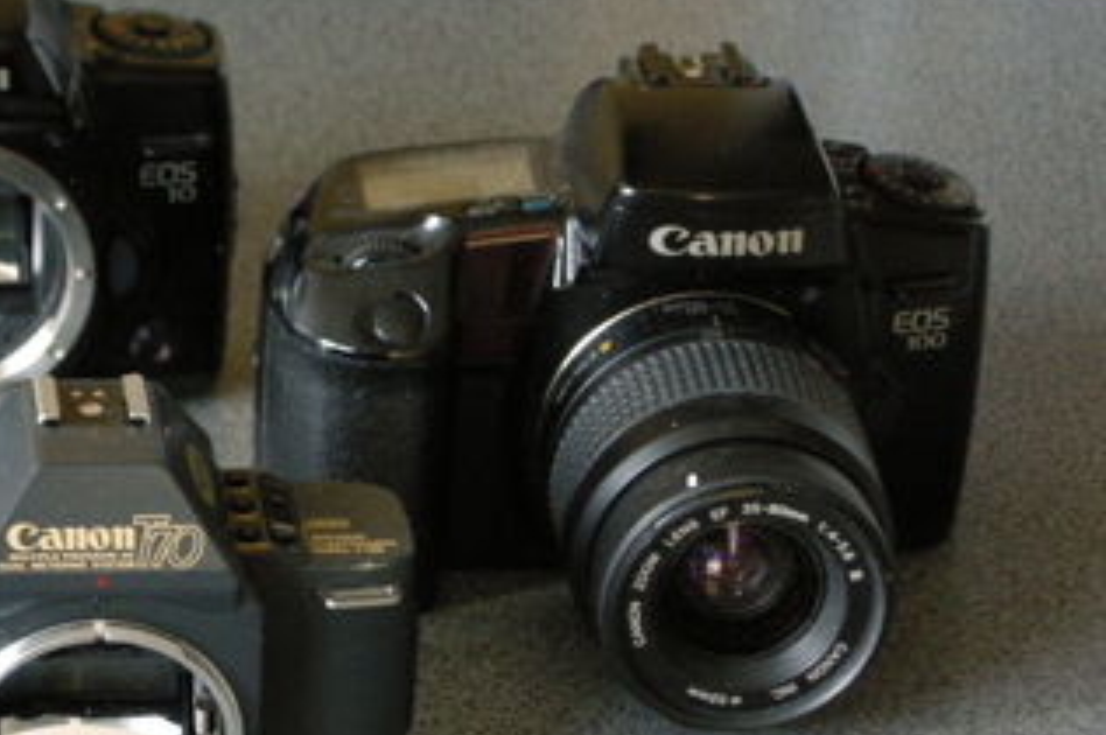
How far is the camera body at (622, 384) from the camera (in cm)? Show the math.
Edge pixels: (256, 384), (978, 384)
Actual span ≈ 14.7 cm
Span in pixels = 978 − 256 = 722 px
Focal length ≈ 4900 px
Depth = focal length × actual span ÷ span in pixels = 4900 × 14.7 ÷ 722 = 99.8 cm
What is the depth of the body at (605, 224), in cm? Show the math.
Edge pixels: (261, 309), (986, 309)
Actual span ≈ 15.2 cm
Span in pixels = 986 − 261 = 725 px
Depth = focal length × actual span ÷ span in pixels = 4900 × 15.2 ÷ 725 = 102.7 cm
